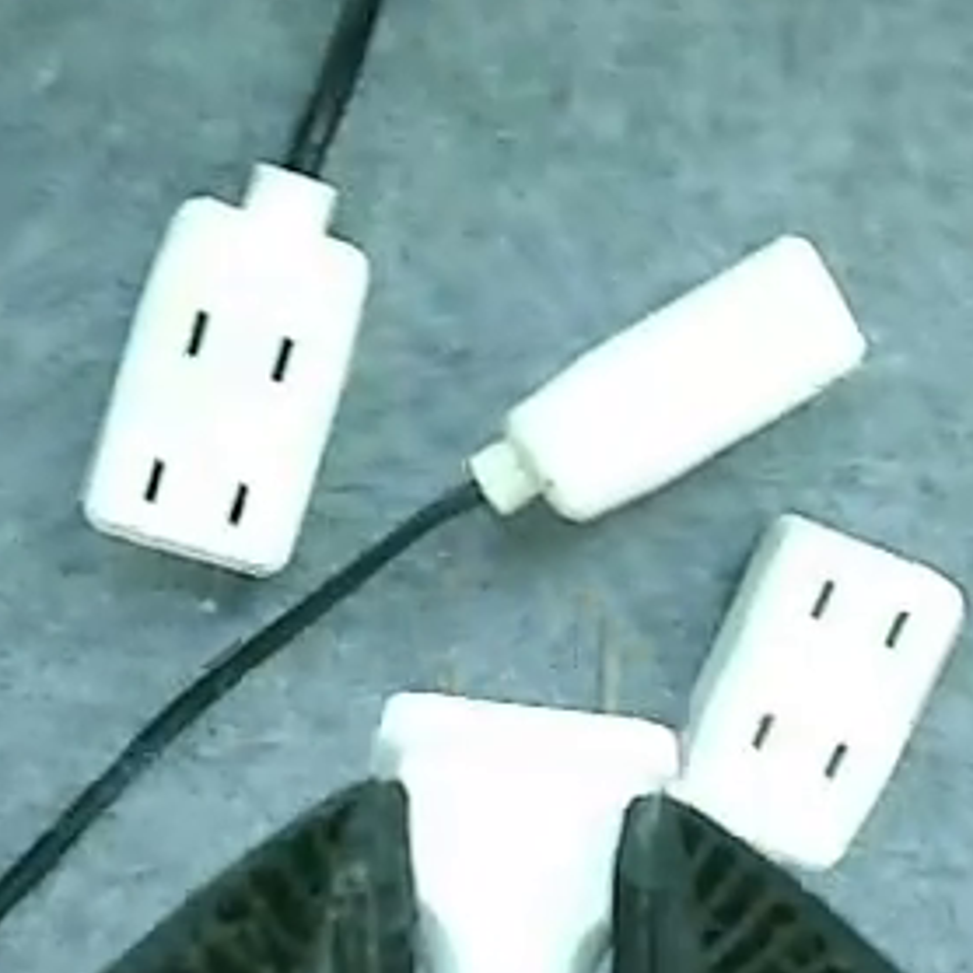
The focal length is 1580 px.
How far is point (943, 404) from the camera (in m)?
0.251
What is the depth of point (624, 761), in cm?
13.5
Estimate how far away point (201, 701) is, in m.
0.244
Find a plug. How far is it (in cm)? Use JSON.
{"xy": [509, 782], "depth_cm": 13.3}
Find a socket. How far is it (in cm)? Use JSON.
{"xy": [824, 680], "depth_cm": 23.5}
